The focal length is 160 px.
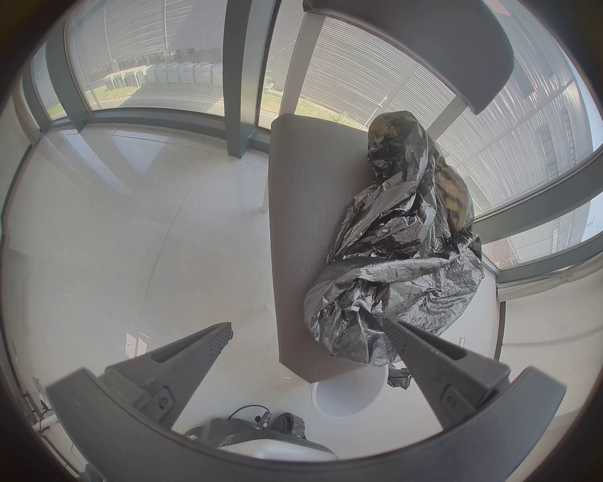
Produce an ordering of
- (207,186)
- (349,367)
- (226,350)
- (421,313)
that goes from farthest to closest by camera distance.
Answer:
(207,186)
(226,350)
(421,313)
(349,367)

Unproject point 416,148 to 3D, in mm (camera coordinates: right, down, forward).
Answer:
(125, -102, 139)

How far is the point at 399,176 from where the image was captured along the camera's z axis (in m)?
0.144

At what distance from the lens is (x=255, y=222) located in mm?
604

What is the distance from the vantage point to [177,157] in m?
0.572

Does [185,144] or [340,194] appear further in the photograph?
[185,144]

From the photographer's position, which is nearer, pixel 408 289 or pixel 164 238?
pixel 408 289

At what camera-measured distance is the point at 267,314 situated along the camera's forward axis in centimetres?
53.1

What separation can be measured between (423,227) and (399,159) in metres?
0.087

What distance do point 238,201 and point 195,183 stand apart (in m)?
0.206

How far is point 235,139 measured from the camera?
0.548m

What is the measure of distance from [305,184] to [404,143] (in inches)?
5.13

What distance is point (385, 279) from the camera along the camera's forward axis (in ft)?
0.425

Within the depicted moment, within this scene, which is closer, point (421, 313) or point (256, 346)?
point (421, 313)

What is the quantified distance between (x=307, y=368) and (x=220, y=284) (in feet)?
1.557

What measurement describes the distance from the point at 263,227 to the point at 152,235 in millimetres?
436

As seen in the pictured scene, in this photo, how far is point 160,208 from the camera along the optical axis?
19.97 inches

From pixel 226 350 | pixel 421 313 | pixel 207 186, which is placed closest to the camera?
pixel 421 313

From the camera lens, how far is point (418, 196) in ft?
0.515

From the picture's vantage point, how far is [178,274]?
1.567ft

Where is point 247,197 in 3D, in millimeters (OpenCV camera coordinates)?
(-216, -178, 621)

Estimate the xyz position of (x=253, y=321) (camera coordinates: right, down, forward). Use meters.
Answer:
(-0.167, 0.275, 0.511)

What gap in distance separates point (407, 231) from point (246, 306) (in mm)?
531
